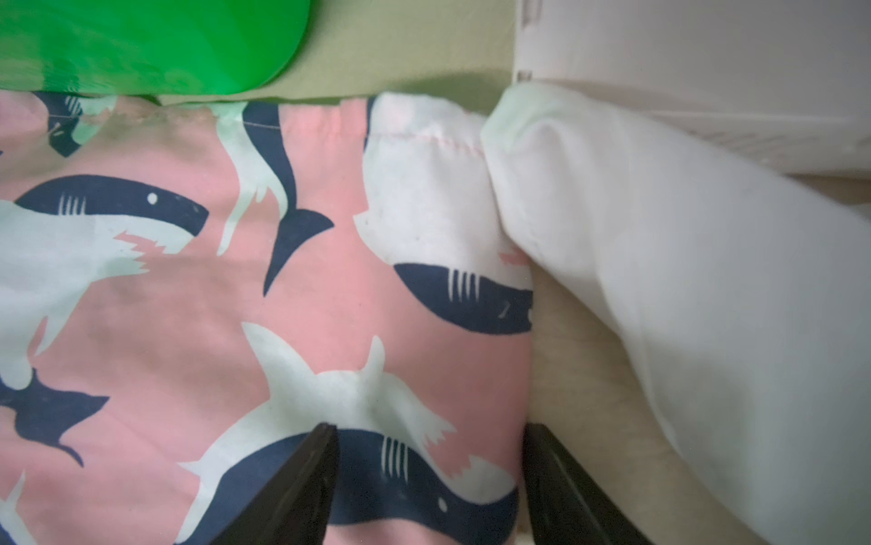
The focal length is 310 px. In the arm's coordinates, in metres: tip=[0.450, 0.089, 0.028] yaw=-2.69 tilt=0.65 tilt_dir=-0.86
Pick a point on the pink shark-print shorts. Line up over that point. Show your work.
Pink shark-print shorts: pixel (264, 271)
Going straight down, the gripper lands at: (433, 445)
Offset right in the picture ≈ -0.068 m
Offset up in the picture ≈ 0.053 m
Picture right, in the arm's axes = (cos(yaw), sin(yaw)) = (cos(-2.69), sin(-2.69)) = (-0.900, -0.436)
Picture up, in the arm's axes = (-sin(yaw), cos(yaw)) = (0.436, -0.900)
Move = offset right × picture right + offset up × picture up = -0.068 × (-0.900, -0.436) + 0.053 × (0.436, -0.900) = (0.084, -0.018) m
Goal = tip + move = (0.450, 0.089) + (0.084, -0.018) = (0.534, 0.071) m
Distance to move = √(0.084² + (-0.018)²) = 0.086 m
Lined up to begin with (within 0.02 m)? 0.086 ≥ 0.02, so no
